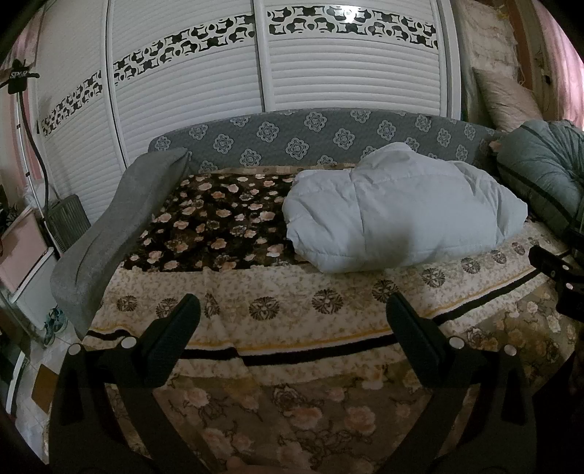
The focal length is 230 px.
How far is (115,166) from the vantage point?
1043mm

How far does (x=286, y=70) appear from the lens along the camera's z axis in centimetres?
84.7

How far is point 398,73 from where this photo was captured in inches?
32.61

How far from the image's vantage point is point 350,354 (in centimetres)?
25.7

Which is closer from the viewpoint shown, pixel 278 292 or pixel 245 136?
pixel 278 292

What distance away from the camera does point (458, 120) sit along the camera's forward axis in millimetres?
711

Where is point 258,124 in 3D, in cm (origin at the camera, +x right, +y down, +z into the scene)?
(-11.6, -40.7, 77.3)

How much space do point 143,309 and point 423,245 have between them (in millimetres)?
492

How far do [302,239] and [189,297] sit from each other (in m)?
0.256

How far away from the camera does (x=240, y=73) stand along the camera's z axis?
863 millimetres

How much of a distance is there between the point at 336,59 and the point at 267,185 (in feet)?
2.402

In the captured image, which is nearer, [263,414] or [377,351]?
[263,414]

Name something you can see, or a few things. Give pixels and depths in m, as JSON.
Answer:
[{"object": "floral bedspread", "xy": [292, 314], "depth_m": 0.322}, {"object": "pale blue padded garment", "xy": [394, 215], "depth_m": 0.330}]

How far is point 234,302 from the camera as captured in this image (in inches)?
13.61

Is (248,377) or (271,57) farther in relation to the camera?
(271,57)

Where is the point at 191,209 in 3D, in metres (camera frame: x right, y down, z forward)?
(-0.279, -0.067, 0.599)

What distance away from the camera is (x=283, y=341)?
0.933 ft

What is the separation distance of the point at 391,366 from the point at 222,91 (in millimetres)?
1187
